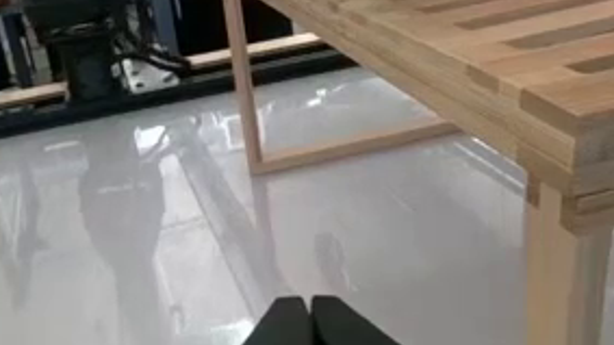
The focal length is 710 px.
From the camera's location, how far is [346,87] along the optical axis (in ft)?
2.383

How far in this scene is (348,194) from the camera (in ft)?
1.663

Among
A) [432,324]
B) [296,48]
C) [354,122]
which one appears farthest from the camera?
[296,48]

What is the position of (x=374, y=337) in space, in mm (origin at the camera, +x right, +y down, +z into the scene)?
(8, 21, 89)

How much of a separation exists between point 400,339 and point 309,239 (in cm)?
11.7

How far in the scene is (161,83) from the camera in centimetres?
75.8

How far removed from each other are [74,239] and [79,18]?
275mm

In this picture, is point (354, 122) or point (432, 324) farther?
point (354, 122)

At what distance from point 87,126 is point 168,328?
1.270 feet

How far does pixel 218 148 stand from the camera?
0.614 m

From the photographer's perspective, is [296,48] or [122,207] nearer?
[122,207]

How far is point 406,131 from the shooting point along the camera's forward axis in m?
0.581

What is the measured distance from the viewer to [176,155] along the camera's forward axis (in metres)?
0.614

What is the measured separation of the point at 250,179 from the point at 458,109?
37.2 cm

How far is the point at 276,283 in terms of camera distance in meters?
0.411

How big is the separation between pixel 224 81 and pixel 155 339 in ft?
1.443

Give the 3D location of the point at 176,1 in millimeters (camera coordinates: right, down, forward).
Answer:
(-446, -578, 2394)

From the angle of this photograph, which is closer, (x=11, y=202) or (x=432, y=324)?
(x=432, y=324)

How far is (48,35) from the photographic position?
2.248 ft

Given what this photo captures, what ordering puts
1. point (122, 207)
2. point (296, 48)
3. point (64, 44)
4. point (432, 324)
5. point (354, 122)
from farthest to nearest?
point (296, 48)
point (64, 44)
point (354, 122)
point (122, 207)
point (432, 324)

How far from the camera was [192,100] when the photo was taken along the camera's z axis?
74.4 cm

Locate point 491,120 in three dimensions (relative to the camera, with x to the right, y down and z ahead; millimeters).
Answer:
(43, -12, 173)

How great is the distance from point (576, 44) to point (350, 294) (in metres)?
0.238
